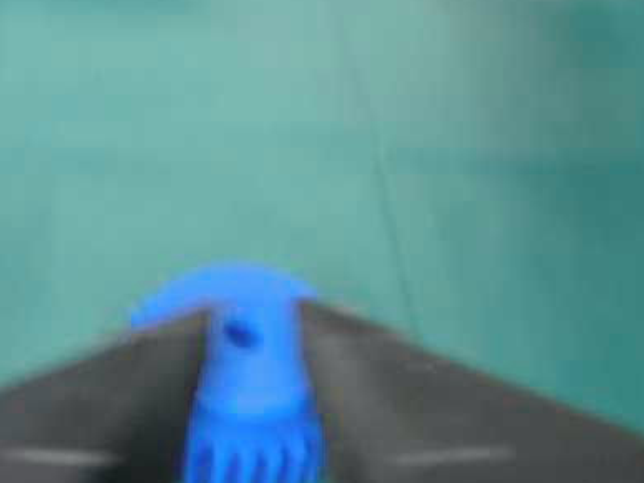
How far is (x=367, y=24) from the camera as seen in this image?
1.877 feet

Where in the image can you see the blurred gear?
[239,402]

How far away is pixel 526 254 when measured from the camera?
44.8 cm

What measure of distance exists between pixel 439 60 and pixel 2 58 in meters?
0.22

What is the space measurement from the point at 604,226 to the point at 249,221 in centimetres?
15.1

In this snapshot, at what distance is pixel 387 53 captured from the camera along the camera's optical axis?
55.1 centimetres

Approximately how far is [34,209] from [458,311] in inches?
7.02

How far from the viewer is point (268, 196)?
462 millimetres

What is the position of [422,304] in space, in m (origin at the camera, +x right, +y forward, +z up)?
(0.039, 0.419, -0.024)

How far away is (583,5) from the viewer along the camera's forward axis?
0.60m

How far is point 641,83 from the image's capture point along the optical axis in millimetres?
551

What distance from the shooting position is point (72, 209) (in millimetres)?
446

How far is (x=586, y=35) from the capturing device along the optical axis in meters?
0.58

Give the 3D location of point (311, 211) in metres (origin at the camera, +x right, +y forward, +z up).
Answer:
(-0.005, 0.457, 0.013)

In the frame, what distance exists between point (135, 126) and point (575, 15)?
0.842 feet
